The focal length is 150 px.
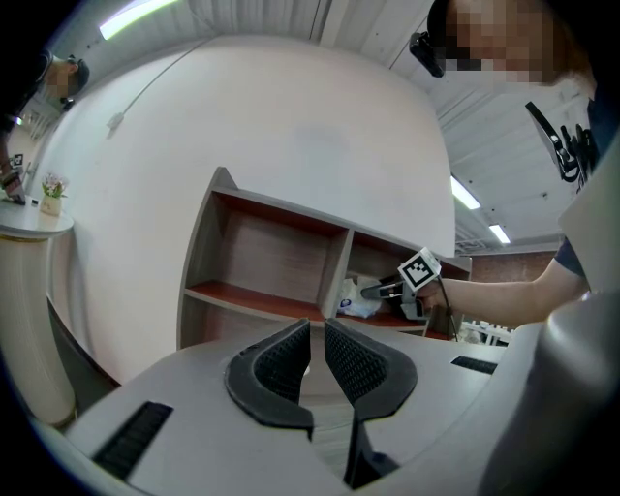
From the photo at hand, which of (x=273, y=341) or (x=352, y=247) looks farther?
(x=352, y=247)

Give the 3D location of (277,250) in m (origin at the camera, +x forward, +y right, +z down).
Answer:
(0.395, -0.097, 0.008)

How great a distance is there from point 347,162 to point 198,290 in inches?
22.42

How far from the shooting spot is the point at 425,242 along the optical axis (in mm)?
520

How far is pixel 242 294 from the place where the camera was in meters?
0.319

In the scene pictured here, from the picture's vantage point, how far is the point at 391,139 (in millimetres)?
533

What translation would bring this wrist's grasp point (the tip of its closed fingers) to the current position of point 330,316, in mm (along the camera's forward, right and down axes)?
(171, 28, 87)

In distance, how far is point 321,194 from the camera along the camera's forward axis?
43.9 centimetres

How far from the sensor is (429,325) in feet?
1.621

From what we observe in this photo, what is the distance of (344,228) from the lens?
1.015ft

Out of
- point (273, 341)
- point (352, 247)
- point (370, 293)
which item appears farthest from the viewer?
point (352, 247)

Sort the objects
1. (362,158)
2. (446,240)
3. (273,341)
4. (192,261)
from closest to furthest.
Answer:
(273,341)
(192,261)
(362,158)
(446,240)

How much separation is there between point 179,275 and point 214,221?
8.60 inches

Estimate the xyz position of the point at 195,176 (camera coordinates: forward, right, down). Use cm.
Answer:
(36.1, -37.0, -22.3)

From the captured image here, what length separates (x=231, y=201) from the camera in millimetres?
294

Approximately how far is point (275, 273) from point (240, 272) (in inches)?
3.76

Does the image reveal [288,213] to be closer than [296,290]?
Yes

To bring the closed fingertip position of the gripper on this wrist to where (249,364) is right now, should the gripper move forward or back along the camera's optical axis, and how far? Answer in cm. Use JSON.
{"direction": "back", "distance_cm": 5.8}

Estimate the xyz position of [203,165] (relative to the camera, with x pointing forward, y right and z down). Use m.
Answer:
(0.368, -0.348, -0.264)

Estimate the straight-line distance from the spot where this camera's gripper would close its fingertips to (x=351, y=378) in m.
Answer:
0.050

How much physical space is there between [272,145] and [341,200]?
0.960 ft

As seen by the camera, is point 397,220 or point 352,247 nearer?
point 352,247

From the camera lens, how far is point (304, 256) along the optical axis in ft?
1.341

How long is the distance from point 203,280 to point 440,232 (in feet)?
2.931

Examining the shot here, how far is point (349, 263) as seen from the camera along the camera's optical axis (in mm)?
439

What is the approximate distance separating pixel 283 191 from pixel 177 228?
340 millimetres

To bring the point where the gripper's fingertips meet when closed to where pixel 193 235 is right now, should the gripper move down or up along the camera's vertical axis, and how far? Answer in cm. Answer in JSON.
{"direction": "up", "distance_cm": 7.6}
